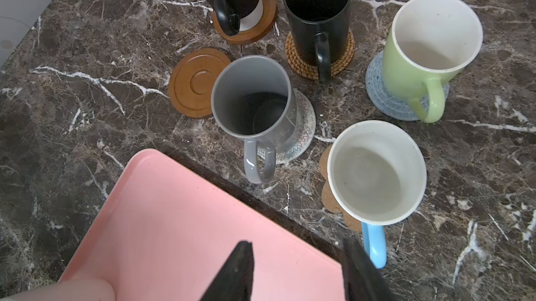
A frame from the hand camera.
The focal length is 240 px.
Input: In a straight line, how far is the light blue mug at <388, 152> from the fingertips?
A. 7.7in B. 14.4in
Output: A
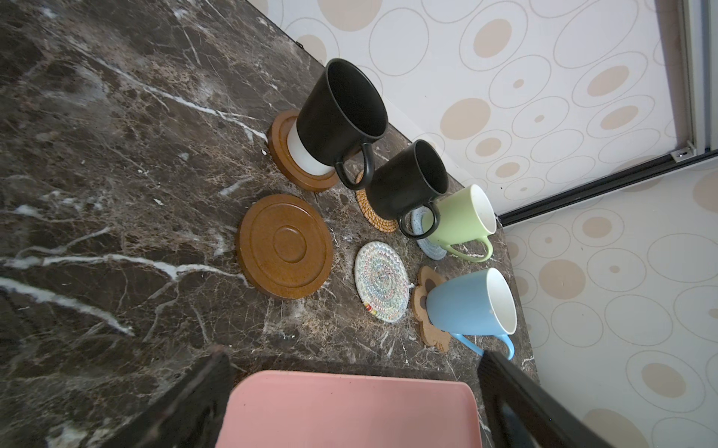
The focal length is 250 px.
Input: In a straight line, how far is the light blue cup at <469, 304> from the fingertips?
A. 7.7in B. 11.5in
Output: B
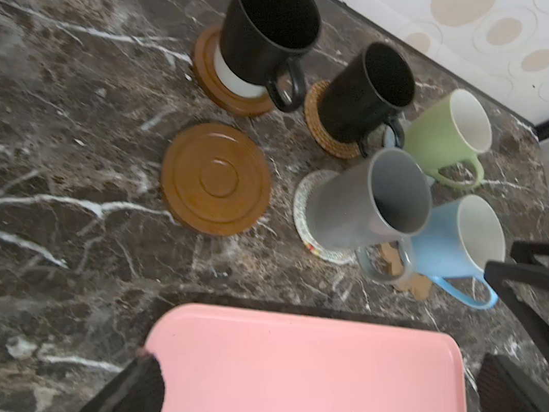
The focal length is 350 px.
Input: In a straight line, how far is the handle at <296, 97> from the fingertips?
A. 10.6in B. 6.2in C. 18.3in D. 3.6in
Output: A
